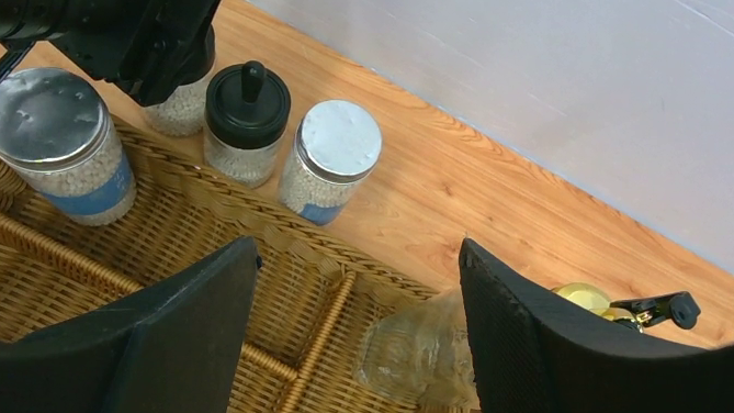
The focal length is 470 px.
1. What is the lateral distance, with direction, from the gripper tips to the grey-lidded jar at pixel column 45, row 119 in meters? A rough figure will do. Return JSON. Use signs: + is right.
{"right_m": -0.17}
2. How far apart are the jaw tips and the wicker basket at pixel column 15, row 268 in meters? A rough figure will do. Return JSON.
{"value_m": 0.33}
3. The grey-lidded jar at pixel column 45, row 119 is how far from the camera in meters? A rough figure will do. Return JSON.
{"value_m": 0.25}
